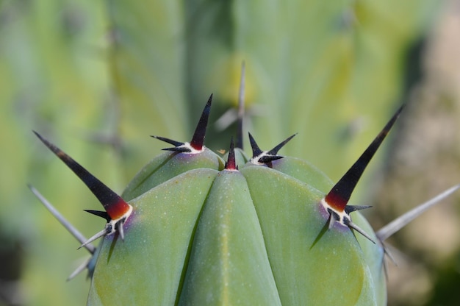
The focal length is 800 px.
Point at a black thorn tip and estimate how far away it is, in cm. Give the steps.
Position in the image: (357, 170)
Endpoints: (331, 206), (403, 105)
Size in the image = √((403 − 331)² + (206 − 105)²) = 124 px
Physical size ≈ 2.9 cm
Depth = focal length × physical size / size in the image = 800 × 2.9 / 124 = 18.7 cm
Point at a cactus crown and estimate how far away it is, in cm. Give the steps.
Position in the image: (216, 224)
Endpoints: (31, 189), (451, 192)
Size in the image = √((451 − 31)² + (192 − 189)²) = 420 px
Physical size ≈ 9.7 cm
Depth = focal length × physical size / size in the image = 800 × 9.7 / 420 = 18.5 cm
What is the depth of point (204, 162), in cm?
20.3
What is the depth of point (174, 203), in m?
0.187
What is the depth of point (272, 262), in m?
0.185
